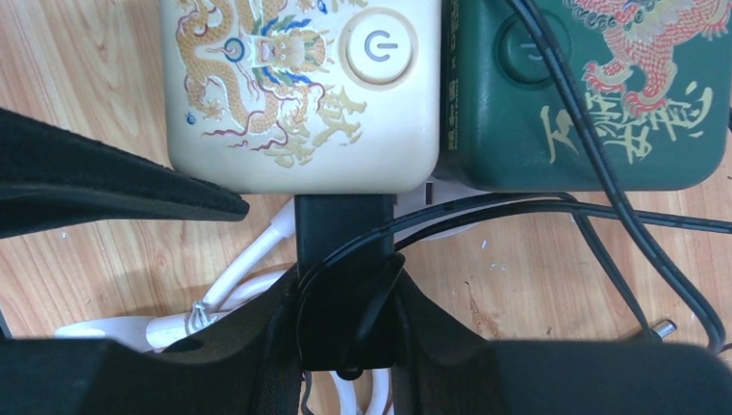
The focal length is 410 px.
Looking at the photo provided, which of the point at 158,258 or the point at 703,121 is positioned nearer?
the point at 703,121

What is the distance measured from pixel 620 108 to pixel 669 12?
20 millimetres

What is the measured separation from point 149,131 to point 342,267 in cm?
11.4

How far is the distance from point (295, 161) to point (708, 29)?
84mm

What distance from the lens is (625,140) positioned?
0.269 feet

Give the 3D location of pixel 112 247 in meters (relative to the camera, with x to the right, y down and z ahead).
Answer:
(-0.108, 0.017, 0.174)

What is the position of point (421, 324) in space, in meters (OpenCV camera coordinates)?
(0.012, 0.025, 0.088)

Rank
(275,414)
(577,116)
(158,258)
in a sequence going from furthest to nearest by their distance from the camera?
(158,258)
(275,414)
(577,116)

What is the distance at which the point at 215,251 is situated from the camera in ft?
0.576

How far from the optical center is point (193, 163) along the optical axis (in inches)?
3.26

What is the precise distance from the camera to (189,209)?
0.261 ft

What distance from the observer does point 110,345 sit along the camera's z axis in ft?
0.136

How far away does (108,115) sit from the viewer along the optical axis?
16.6 cm

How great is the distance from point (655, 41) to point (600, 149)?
24mm

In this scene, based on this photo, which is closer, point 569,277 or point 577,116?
point 577,116

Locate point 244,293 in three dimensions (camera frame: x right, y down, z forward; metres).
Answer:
(-0.051, 0.036, 0.174)

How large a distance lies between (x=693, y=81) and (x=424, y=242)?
4.37 inches

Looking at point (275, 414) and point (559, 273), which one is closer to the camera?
point (275, 414)

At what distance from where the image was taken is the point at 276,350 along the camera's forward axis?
0.095 m

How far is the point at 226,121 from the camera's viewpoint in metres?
0.081

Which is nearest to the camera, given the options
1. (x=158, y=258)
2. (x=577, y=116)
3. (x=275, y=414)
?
(x=577, y=116)

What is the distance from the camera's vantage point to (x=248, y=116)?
0.081 m
